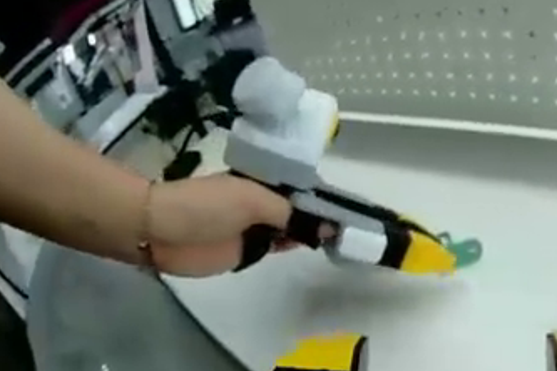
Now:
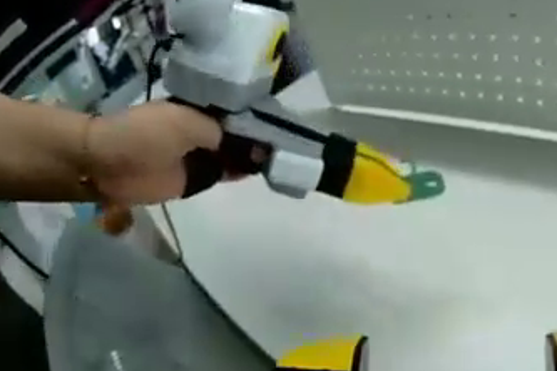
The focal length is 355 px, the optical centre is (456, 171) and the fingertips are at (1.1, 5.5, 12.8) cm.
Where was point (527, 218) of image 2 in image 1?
[503, 214]
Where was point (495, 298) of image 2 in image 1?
[487, 298]
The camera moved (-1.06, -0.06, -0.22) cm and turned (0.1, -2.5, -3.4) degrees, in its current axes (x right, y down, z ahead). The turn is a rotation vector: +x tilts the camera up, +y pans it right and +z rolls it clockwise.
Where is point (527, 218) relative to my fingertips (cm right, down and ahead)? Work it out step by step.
Match in image 1: (503, 214)
Lens distortion: too large to triangulate
Estimated depth ≈ 33.3 cm
Right of the camera ≈ 6.8 cm
Down from the camera ≈ 4.5 cm
Offset = (right, down, depth) - fingertips = (6.8, 4.5, 33.3) - (1.1, 5.5, 12.8) = (5.7, -1.0, 20.5) cm
Would closing now pinch that exact spot? no
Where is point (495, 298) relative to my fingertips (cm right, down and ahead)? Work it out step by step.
Match in image 1: (487, 298)
Lens distortion: too large to triangulate
Estimated depth ≈ 27.2 cm
Right of the camera ≈ 3.2 cm
Down from the camera ≈ 10.3 cm
Offset = (right, down, depth) - fingertips = (3.2, 10.3, 27.2) - (1.1, 5.5, 12.8) = (2.1, 4.8, 14.4) cm
Would closing now pinch that exact spot? no
